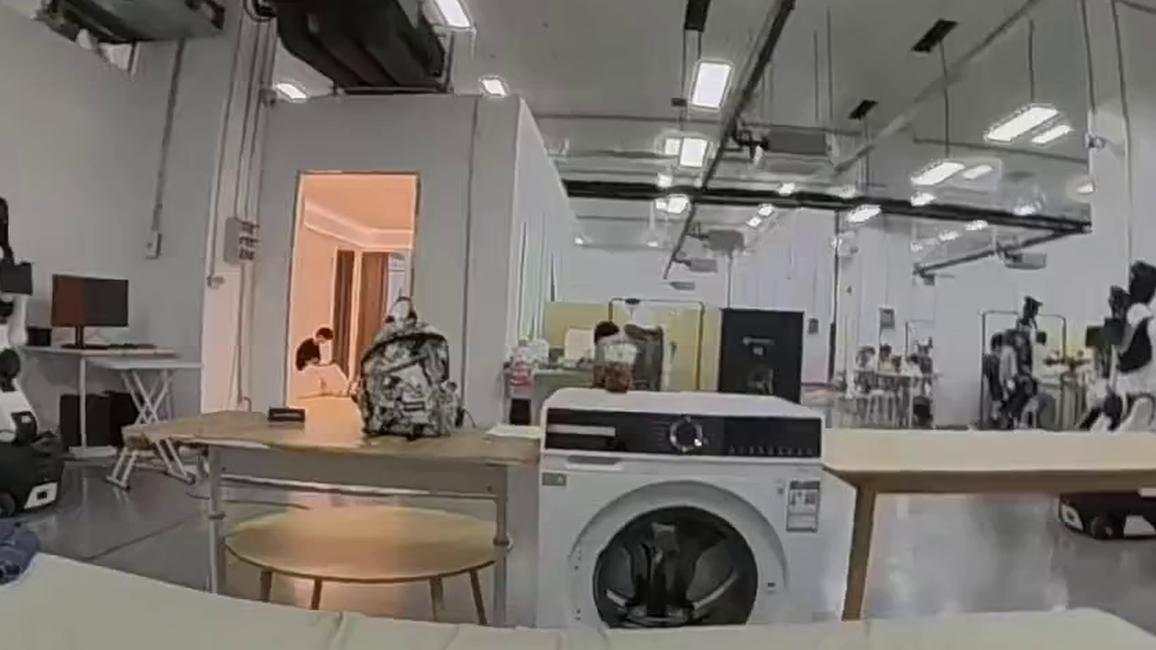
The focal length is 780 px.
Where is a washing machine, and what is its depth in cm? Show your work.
Location: (677, 503)
Edge pixels: (538, 507), (819, 512)
Size in the image = sqrt((819 - 538)**2 + (512 - 507)**2) = 281 px
True size ~ 58.9 cm
Distance from the camera = focal length * true size / size in the image = 780 * 58.9 / 281 = 163.5 cm
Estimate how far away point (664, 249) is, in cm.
865.6
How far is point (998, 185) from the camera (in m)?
8.075
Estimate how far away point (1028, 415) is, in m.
6.483
